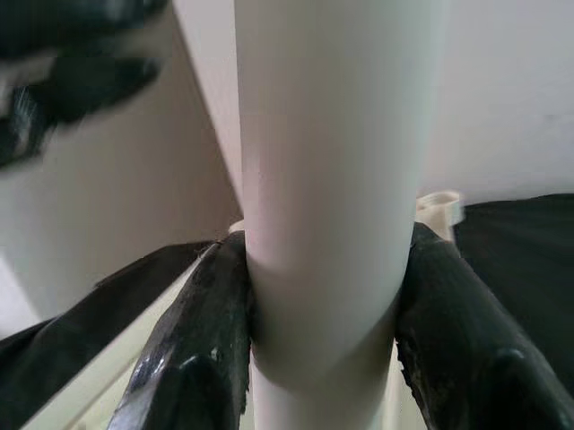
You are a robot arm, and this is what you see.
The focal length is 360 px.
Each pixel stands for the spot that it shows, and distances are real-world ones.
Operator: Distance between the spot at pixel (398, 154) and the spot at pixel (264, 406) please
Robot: Taking depth into account, the spot at pixel (398, 154) and the spot at pixel (264, 406) are 2.5 inches apart.
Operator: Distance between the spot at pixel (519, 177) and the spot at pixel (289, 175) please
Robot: Taking depth into account, the spot at pixel (519, 177) and the spot at pixel (289, 175) are 21.5 inches apart.
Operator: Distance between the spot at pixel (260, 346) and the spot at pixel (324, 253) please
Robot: Taking depth into account, the spot at pixel (260, 346) and the spot at pixel (324, 253) are 1.1 inches apart.
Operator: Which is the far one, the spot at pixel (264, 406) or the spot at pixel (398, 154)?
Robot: Between the spot at pixel (264, 406) and the spot at pixel (398, 154), the object deeper in the scene is the spot at pixel (264, 406).
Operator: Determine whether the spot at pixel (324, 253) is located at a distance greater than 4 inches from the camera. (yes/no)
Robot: no
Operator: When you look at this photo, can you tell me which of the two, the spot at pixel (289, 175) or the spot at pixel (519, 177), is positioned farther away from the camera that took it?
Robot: Of the two, the spot at pixel (289, 175) and the spot at pixel (519, 177), the farther is the spot at pixel (519, 177).
